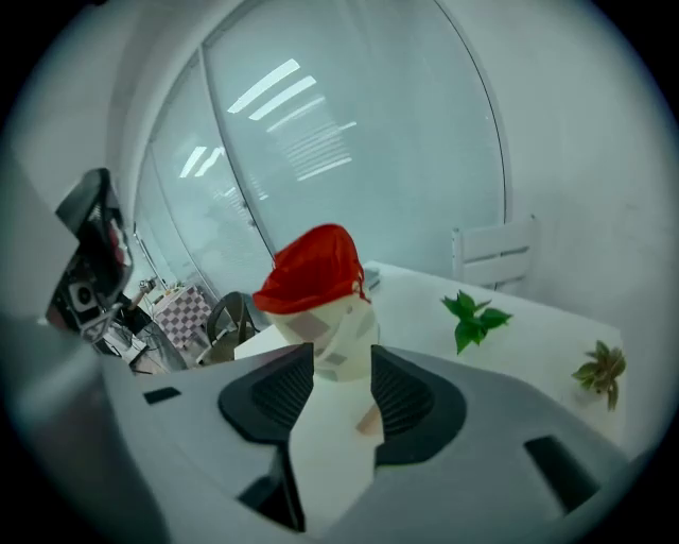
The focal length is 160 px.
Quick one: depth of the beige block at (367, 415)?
It's about 17.4 centimeters away.
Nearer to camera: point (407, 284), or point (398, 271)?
point (407, 284)
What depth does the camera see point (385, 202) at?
I'd say 54.9 centimeters.
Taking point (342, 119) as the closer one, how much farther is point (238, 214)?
Looks like 33.2 centimeters.
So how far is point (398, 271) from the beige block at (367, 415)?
It's about 42.5 centimeters.
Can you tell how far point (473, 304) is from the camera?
Roughly 21.5 centimeters from the viewpoint.
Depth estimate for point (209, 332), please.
I'd estimate 103.8 centimeters.
